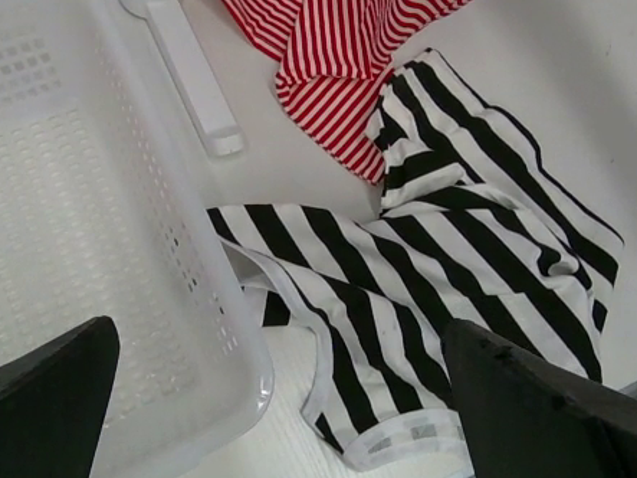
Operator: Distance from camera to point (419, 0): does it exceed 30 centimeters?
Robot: yes
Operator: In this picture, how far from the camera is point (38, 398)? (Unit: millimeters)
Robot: roughly 99 millimeters
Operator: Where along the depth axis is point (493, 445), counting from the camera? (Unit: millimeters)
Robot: roughly 117 millimeters
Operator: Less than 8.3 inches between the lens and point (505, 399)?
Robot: yes
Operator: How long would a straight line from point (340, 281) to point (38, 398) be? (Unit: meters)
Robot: roughly 0.324 meters
